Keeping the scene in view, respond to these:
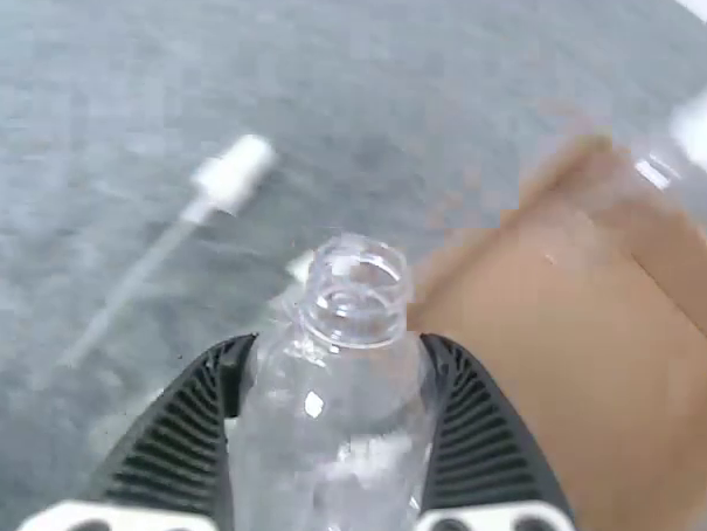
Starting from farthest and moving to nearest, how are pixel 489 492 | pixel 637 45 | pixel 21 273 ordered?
1. pixel 637 45
2. pixel 21 273
3. pixel 489 492

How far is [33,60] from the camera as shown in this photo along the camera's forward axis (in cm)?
34.2

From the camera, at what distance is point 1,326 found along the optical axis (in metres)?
0.301

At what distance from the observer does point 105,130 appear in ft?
1.101

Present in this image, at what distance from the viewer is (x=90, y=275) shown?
31.4cm

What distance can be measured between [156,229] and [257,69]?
0.443ft

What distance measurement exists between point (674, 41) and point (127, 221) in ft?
1.523

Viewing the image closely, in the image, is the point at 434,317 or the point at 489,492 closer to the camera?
the point at 489,492

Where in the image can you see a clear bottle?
(345,383)

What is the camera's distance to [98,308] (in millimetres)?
310

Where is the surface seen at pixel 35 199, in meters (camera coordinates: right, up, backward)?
(-0.190, 0.039, -0.319)

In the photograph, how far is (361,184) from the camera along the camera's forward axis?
1.170ft

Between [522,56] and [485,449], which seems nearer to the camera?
[485,449]

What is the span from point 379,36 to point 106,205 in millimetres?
230

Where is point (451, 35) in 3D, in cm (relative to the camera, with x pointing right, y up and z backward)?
(7.7, 17.9, -41.2)

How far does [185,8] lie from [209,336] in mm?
232

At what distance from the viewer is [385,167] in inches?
14.34

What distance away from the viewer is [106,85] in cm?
34.5
